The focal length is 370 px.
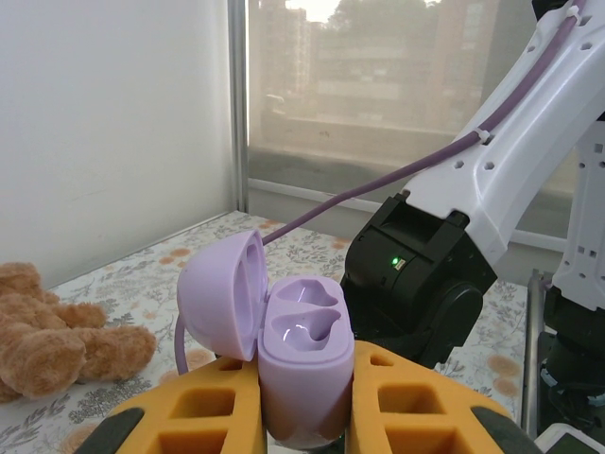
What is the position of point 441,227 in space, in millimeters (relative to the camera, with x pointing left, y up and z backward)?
(-84, 0, -219)

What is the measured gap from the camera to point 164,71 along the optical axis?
0.792m

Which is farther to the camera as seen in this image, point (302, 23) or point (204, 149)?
point (204, 149)

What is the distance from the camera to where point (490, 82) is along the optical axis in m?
0.726

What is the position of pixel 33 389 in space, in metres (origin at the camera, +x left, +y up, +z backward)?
(0.248, -0.152, -0.345)

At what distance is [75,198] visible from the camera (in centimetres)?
68.9

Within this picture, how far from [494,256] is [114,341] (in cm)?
40.3

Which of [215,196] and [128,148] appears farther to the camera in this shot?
[215,196]

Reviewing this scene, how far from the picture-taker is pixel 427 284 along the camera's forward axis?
207mm

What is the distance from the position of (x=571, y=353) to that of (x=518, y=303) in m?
0.220

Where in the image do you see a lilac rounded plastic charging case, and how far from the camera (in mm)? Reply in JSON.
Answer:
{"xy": [304, 355], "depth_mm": 71}

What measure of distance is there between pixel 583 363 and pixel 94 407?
0.556m

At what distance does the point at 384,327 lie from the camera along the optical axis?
0.233 m

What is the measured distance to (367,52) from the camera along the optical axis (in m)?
0.823

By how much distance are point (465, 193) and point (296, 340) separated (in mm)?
182

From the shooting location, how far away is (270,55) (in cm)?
93.4

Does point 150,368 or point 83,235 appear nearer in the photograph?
point 150,368

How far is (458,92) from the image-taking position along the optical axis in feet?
2.484
